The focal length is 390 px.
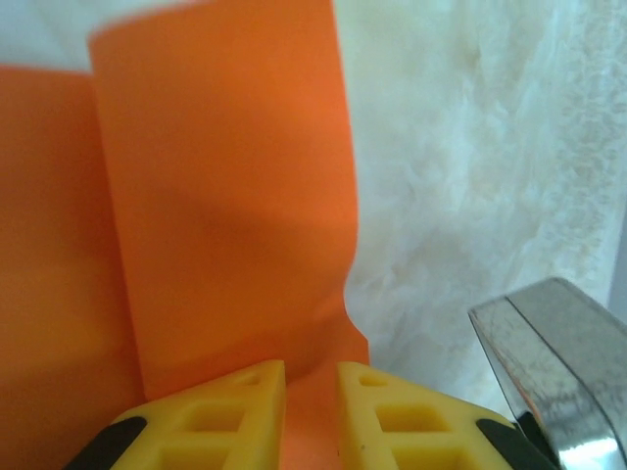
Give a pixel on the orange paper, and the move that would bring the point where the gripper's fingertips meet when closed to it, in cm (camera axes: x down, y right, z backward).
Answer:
[217,196], offset (-4.3, -1.9, 1.8)

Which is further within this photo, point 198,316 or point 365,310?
point 365,310

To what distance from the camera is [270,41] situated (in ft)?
0.257

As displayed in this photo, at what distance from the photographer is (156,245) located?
0.228ft

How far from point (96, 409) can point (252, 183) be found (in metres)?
0.051

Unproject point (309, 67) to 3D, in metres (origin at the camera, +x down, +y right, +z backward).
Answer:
(-0.038, 0.000, -0.086)

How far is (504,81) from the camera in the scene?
0.516ft

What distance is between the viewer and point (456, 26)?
0.126 m

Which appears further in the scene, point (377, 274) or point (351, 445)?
point (377, 274)

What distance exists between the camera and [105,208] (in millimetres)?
63

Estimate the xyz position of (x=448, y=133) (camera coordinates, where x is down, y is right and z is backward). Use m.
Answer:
(-0.036, 0.049, -0.133)

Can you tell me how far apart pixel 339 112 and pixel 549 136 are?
0.166m

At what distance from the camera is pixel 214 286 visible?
79mm

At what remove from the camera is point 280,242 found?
8.9 cm

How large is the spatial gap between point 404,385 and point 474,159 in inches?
4.15

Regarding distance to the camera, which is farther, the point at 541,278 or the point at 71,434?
the point at 541,278

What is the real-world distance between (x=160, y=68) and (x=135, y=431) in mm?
59

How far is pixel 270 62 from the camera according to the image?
0.079 metres
